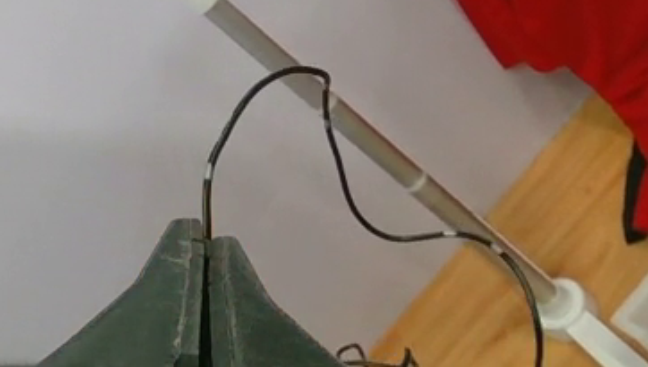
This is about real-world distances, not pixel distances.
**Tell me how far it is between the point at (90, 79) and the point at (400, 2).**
approx. 33.9cm

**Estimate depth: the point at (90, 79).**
approx. 72.5cm

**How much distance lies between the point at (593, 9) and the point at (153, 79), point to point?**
approx. 46.0cm

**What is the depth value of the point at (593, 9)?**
approx. 83.7cm

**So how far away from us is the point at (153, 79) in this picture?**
approx. 75.2cm

